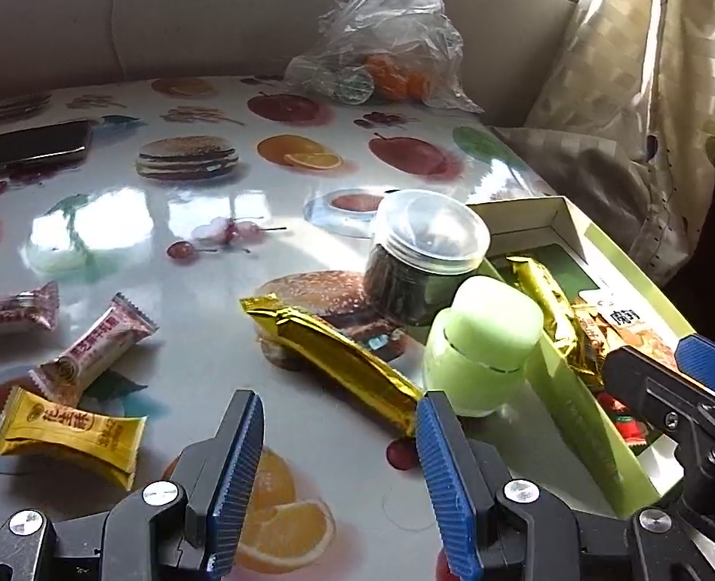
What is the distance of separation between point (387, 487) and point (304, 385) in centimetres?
7.1

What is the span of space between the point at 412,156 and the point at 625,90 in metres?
0.522

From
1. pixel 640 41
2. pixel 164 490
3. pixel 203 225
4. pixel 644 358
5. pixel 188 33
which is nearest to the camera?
pixel 164 490

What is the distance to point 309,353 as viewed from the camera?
0.244 metres

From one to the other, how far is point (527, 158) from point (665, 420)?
66.5 cm

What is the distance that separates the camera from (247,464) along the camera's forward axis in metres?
0.096

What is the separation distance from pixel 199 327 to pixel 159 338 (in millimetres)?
25

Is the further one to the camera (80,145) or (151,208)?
(80,145)

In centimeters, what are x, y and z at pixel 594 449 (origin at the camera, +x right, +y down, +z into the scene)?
(13.6, 9.0, 22.9)

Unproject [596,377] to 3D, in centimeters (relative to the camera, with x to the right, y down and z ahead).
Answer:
(14.3, 5.2, 24.8)

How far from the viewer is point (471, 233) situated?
0.273 m

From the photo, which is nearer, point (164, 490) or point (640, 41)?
point (164, 490)

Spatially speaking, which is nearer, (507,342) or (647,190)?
(507,342)

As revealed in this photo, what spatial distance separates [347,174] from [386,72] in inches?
8.05

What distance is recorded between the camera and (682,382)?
0.398ft

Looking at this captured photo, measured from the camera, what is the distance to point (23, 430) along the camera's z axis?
169 mm

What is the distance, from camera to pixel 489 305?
0.727ft

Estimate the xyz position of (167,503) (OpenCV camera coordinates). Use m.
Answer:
(-0.033, 0.038, 0.071)

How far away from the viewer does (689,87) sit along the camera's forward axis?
0.550 meters

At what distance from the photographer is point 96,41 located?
0.473 m

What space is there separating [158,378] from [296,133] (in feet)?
1.012

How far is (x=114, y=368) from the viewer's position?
225 millimetres

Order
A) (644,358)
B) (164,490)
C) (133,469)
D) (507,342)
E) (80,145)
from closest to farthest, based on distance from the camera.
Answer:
(164,490), (644,358), (133,469), (507,342), (80,145)
